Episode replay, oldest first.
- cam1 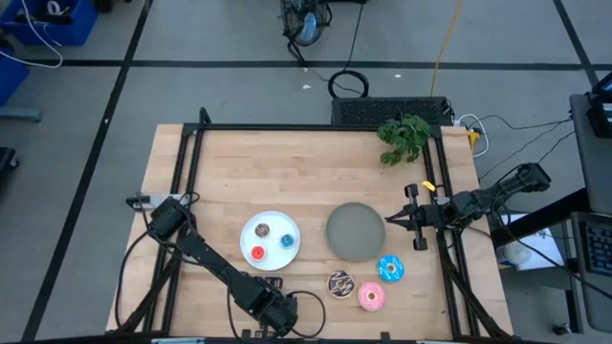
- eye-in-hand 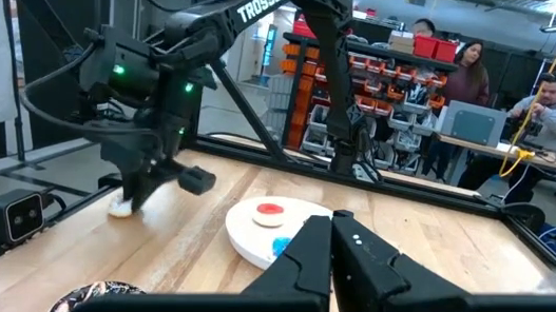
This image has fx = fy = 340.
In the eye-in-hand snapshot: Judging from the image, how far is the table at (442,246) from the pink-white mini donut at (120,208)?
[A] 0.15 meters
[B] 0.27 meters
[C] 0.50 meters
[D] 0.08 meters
[C] 0.50 meters
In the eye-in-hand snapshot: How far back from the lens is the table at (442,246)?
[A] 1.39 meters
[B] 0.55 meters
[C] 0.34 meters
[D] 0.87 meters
[B] 0.55 meters
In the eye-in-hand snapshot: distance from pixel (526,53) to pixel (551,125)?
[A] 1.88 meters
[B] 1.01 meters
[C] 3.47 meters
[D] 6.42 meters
[A] 1.88 meters
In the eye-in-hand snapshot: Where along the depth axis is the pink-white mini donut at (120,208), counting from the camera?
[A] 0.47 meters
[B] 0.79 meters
[A] 0.47 meters
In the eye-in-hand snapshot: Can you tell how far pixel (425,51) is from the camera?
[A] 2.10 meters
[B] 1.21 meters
[A] 2.10 meters
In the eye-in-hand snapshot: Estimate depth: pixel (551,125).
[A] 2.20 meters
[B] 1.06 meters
[A] 2.20 meters
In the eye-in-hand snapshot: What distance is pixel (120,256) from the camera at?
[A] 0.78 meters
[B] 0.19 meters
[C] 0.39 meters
[C] 0.39 meters
